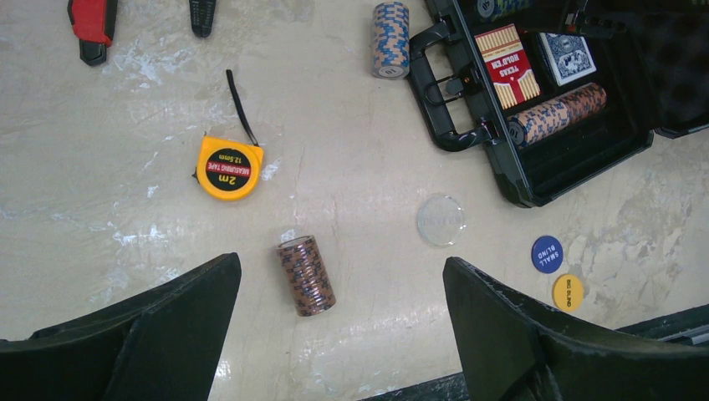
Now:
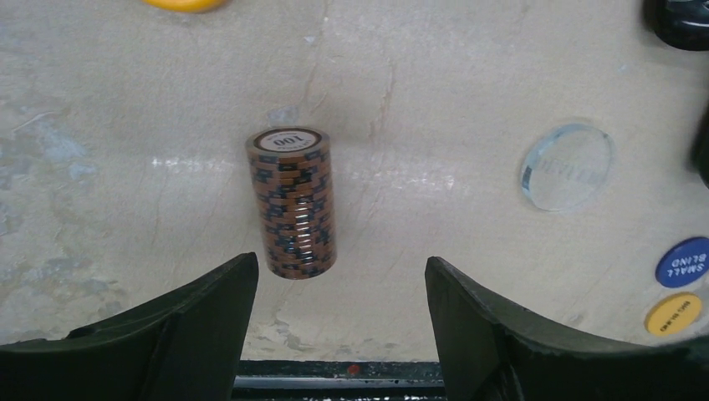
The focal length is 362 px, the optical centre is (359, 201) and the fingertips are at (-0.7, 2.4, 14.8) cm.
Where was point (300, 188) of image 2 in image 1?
[307, 257]
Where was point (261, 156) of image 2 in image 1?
[285, 248]
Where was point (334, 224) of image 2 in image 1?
[329, 281]
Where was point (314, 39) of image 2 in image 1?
[294, 196]
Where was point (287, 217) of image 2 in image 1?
[304, 276]
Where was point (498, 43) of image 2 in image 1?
[376, 173]
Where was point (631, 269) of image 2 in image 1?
[519, 268]
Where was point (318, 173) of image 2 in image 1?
[313, 250]
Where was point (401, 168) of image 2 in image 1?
[355, 245]
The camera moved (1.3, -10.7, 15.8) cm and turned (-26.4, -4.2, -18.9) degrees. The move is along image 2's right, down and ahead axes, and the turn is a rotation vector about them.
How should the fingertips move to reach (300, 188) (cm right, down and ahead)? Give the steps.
Same point in image 1: (307, 257)
Lens distortion: small
Corrected for the turn = (307, 257) rotated by (26.4, 4.2, 18.9) degrees = (345, 73)
Parallax in y = 73 − 188 = -115 px
Pixels from centre = 73 − 201 = -128 px
Depth = (focal length × move down − pixels from centre × move ahead) ÷ parallax = (362 × (-10.7) − (-128) × 15.8) ÷ (-115) = (-3873.4 − (-2022.4)) ÷ (-115) = -1851 ÷ (-115) = 16.1 cm
Right of the camera = (x − centre x) × depth ÷ focal length = (300 − 359) × 16.1 ÷ 362 = -2.6 cm
Down from the camera = (y − centre y) × depth ÷ focal length = (188 − 201) × 16.1 ÷ 362 = -0.6 cm
Offset = (right, down, depth) − fingertips = (-2.6, -0.6, 16.1) − (-0.7, 2.4, 14.8) = (-1.9, -3.0, 1.3) cm
Would the fingertips close on that exact spot? no
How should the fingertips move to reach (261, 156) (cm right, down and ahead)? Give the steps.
Same point in image 1: (285, 248)
Lens distortion: small
Corrected for the turn = (285, 248) rotated by (26.4, 4.2, 18.9) degrees = (325, 56)
Parallax in y = 56 − 156 = -100 px
Pixels from centre = 56 − 201 = -145 px
Depth = (focal length × move down − pixels from centre × move ahead) ÷ parallax = (362 × (-10.7) − (-145) × 15.8) ÷ (-100) = (-3873.4 − (-2291)) ÷ (-100) = -1582.4 ÷ (-100) = 15.8 cm
Right of the camera = (x − centre x) × depth ÷ focal length = (261 − 359) × 15.8 ÷ 362 = -4.3 cm
Down from the camera = (y − centre y) × depth ÷ focal length = (156 − 201) × 15.8 ÷ 362 = -2.0 cm
Offset = (right, down, depth) − fingertips = (-4.3, -2.0, 15.8) − (-0.7, 2.4, 14.8) = (-3.6, -4.4, 1.0) cm
Would the fingertips close on that exact spot? no
